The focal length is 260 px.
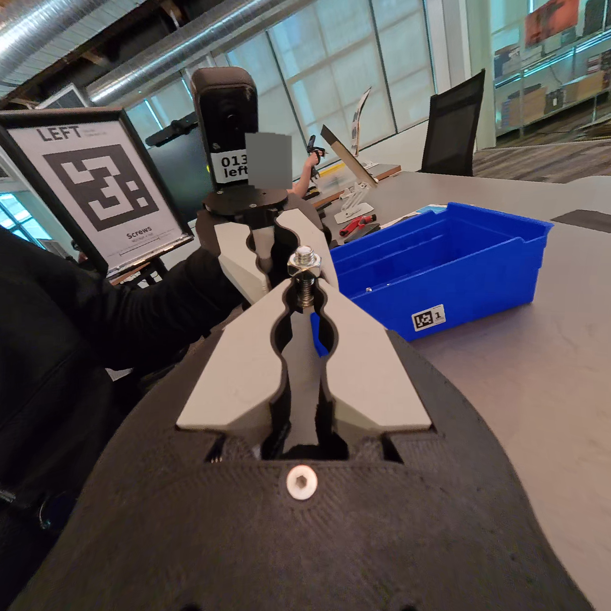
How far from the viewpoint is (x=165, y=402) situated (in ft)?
0.23

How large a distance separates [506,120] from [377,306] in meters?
5.62

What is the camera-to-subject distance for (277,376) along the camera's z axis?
7.6 cm

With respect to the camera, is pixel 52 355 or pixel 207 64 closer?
pixel 52 355

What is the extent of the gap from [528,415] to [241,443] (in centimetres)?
27.6

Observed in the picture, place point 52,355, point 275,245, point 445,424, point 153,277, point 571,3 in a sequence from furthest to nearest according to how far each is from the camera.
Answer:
point 571,3 → point 153,277 → point 52,355 → point 275,245 → point 445,424

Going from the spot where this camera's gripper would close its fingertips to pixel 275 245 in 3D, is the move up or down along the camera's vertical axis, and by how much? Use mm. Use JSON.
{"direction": "up", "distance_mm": 39}

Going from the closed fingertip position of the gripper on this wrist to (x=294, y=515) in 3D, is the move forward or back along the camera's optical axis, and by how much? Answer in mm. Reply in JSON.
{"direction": "back", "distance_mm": 107}

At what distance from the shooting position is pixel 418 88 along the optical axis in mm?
4180

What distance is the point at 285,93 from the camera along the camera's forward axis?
417.3cm

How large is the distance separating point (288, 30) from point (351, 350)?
5.56 metres

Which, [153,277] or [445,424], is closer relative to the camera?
[445,424]

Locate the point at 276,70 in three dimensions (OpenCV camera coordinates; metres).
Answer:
(-0.463, -3.693, 4.034)

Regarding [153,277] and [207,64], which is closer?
[153,277]

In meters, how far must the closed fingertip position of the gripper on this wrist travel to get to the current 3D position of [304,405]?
0.23

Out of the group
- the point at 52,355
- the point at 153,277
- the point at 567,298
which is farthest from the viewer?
the point at 153,277

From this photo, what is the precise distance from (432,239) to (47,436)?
573 millimetres

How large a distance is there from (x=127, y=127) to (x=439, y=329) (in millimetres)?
777

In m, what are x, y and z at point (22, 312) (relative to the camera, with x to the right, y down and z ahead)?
(-0.278, 0.007, 0.252)

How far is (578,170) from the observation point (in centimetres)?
222.4

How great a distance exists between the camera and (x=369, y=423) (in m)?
0.06

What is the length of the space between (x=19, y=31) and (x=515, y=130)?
641.3 cm

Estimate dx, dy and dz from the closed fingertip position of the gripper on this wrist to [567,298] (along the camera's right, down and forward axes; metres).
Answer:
(0.320, 0.006, 0.161)

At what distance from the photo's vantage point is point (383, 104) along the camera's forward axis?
4.28m

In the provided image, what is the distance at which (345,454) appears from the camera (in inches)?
10.17

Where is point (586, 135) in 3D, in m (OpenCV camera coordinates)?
(3.110, -1.882, 2.836)

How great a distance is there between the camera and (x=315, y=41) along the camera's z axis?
3885 millimetres
